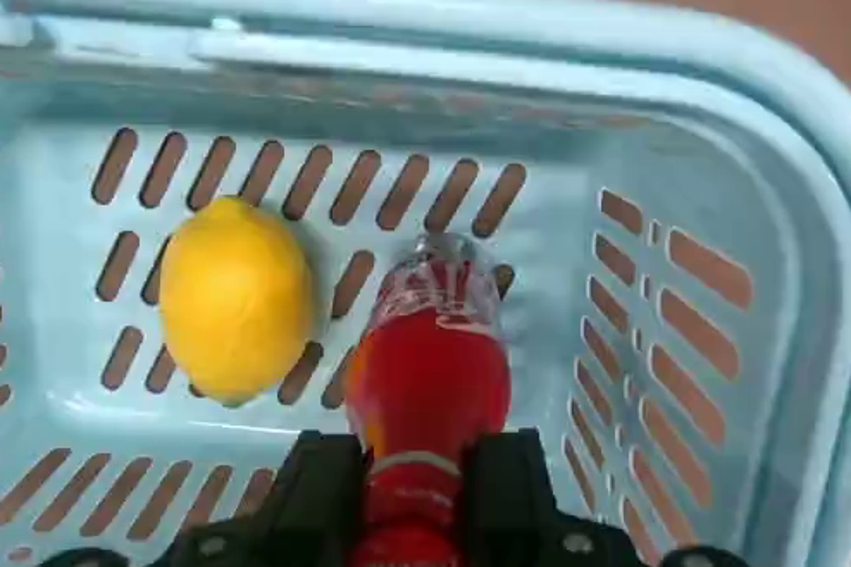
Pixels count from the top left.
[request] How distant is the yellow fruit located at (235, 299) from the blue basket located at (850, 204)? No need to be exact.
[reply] about 0.21 m
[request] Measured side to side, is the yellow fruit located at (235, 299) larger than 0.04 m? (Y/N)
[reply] Y
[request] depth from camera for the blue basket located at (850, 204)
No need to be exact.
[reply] about 0.13 m
